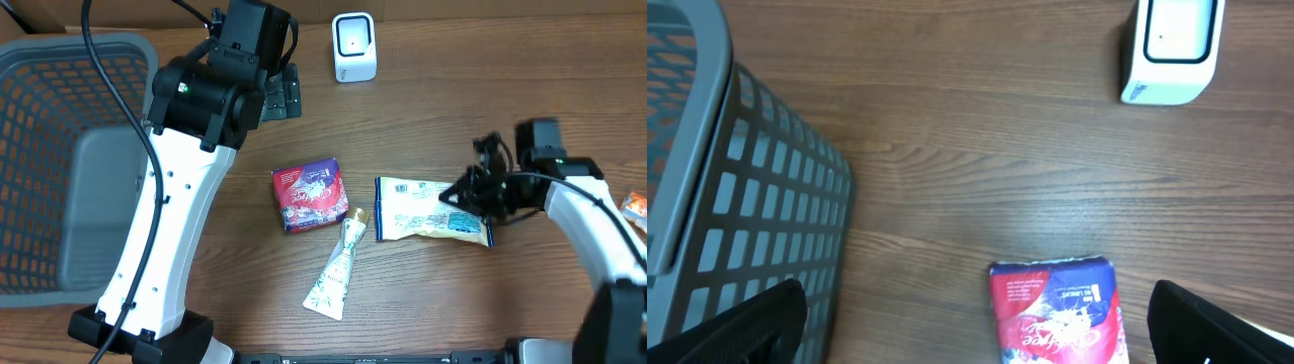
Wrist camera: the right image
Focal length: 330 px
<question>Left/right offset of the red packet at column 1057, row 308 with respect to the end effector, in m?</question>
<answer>0.089 m right</answer>
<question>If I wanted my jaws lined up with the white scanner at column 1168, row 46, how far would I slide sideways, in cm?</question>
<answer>22.4 cm right</answer>
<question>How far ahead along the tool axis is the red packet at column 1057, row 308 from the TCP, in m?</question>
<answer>~0.179 m</answer>
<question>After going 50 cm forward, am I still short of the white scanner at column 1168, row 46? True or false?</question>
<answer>false</answer>
